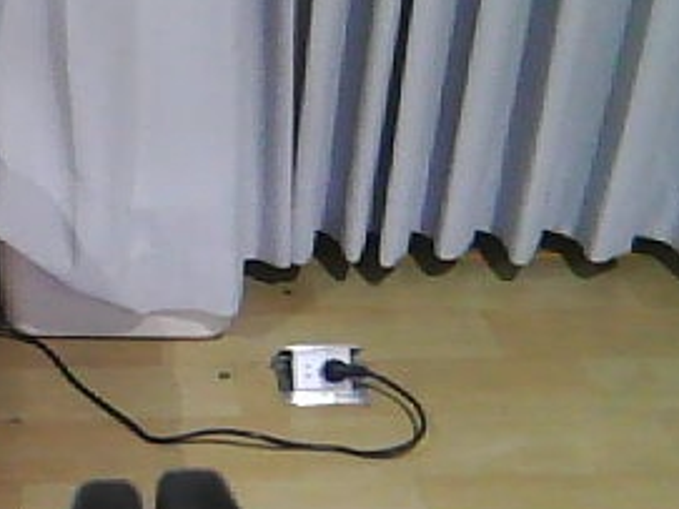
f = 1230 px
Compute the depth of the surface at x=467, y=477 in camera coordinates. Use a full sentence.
The distance between the camera and the surface at x=467, y=477 comes out to 161 centimetres.
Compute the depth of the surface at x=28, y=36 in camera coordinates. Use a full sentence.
The distance between the camera and the surface at x=28, y=36 comes out to 156 centimetres.
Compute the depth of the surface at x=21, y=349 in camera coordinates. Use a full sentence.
The distance between the camera and the surface at x=21, y=349 comes out to 175 centimetres.
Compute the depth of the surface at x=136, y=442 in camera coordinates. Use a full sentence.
The distance between the camera and the surface at x=136, y=442 comes out to 160 centimetres.
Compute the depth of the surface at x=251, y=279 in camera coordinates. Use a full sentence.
The distance between the camera and the surface at x=251, y=279 comes out to 198 centimetres.
